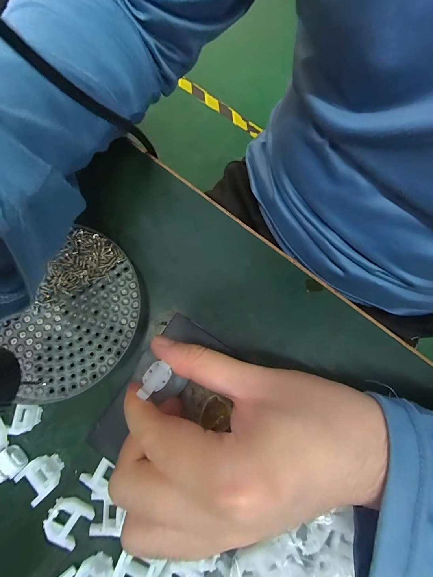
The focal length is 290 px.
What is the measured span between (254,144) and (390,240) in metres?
0.22

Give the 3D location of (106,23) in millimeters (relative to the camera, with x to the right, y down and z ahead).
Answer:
(-69, -168, 180)

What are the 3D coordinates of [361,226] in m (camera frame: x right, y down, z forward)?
(0.140, -0.060, 0.276)

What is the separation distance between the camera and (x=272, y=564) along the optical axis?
17.7cm

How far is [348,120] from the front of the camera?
0.745ft

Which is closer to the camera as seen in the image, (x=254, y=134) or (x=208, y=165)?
(x=254, y=134)

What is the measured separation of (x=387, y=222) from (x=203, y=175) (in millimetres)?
1181

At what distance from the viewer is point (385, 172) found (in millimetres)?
231

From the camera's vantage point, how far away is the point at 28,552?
0.571 feet

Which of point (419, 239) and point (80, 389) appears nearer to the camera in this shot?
point (80, 389)

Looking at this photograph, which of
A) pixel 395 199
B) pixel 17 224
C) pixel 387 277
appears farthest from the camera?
pixel 387 277

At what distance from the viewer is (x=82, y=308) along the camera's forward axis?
0.20m

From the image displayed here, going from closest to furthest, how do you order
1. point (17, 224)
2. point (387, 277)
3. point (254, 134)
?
point (17, 224) < point (387, 277) < point (254, 134)

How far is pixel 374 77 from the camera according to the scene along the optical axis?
0.647ft

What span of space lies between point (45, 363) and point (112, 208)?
4.73 inches

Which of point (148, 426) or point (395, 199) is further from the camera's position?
point (395, 199)

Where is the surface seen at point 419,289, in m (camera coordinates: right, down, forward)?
(0.225, 0.001, 0.320)

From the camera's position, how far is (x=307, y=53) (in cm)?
26.6

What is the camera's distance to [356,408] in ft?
0.45

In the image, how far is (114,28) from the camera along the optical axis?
185 millimetres

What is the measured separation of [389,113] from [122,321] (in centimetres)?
24.0

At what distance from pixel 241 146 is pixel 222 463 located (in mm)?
1397

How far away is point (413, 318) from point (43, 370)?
419 millimetres
